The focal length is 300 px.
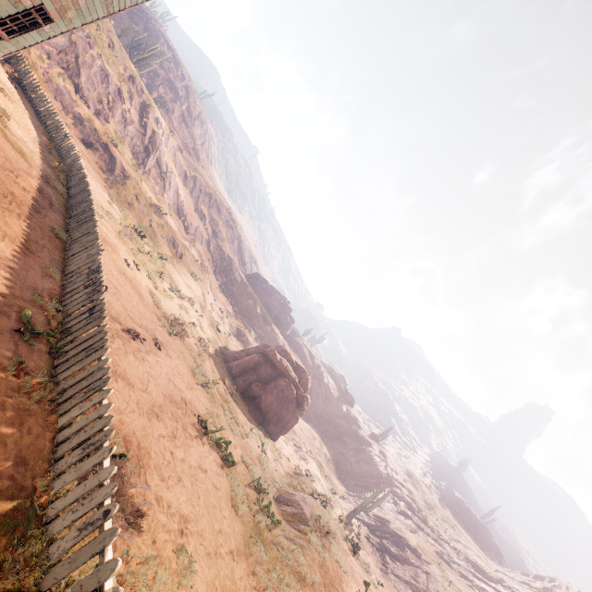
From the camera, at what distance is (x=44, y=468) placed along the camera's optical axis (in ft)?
12.3

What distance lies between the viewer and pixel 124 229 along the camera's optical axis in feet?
54.5

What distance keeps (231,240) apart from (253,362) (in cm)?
3826

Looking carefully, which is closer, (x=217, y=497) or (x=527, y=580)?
(x=217, y=497)

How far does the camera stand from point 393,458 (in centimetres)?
6094

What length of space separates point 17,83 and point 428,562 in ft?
160

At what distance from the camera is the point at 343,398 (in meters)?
59.0

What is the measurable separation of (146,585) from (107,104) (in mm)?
34197

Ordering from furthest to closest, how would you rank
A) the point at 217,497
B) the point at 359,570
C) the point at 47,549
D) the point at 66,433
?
the point at 359,570 > the point at 217,497 > the point at 66,433 > the point at 47,549

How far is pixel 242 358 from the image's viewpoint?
83.5 feet

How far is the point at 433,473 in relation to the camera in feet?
227

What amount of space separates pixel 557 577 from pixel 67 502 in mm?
74792

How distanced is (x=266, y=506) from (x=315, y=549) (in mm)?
2410

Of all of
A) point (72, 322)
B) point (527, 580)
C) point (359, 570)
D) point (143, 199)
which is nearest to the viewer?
point (72, 322)

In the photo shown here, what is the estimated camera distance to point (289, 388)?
22141mm

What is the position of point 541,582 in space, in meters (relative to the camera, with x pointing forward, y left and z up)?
(44.53, -36.95, -43.07)

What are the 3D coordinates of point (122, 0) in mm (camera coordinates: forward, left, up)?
(9773, 5727, 9758)

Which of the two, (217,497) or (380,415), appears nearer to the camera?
(217,497)

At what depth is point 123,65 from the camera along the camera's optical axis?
3134cm

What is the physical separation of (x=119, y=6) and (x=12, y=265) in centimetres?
1005

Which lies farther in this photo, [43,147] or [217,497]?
[43,147]

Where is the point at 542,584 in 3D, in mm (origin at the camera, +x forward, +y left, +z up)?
(43844, -36514, -42679)

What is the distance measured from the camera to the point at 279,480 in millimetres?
16500
